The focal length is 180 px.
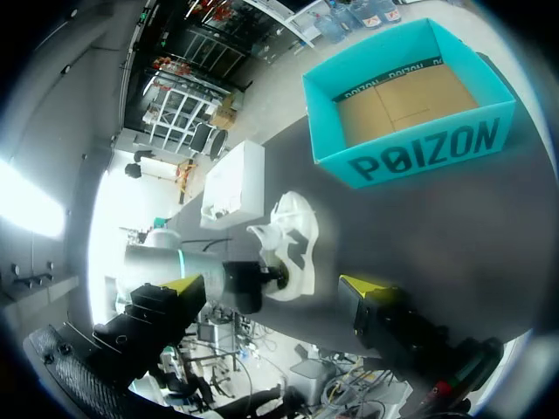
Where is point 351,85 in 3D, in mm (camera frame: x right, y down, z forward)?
(214, -347, 389)

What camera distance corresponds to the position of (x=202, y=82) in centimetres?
261.2

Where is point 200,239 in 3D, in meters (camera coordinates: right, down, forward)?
(-0.471, 0.177, 1.110)

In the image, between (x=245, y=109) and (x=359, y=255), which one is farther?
(x=245, y=109)

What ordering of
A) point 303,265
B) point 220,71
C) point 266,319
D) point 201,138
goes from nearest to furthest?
point 303,265
point 266,319
point 201,138
point 220,71

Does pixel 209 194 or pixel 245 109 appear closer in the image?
pixel 209 194

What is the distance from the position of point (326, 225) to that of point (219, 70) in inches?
217.55

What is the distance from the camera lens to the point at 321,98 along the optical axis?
407mm

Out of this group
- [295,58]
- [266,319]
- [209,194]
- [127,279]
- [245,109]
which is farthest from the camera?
[245,109]

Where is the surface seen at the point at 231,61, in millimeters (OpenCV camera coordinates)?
(-1173, -4104, 3699)

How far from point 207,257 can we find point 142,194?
4.88 meters

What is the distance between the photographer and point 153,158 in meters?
4.06

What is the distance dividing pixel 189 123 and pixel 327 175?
4.03 metres

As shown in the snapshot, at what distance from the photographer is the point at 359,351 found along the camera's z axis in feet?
0.98

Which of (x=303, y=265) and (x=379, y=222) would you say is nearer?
(x=379, y=222)

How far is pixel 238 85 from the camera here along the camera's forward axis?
121.18 inches

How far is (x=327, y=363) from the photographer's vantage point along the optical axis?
2.919 feet

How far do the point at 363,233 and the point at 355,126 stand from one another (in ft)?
0.90

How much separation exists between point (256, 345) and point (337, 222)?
1.88 meters

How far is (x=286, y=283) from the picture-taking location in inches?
16.42

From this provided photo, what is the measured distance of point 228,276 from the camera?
1.052 feet

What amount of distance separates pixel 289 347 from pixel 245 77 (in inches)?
187.13

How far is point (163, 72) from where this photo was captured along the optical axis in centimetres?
192.5
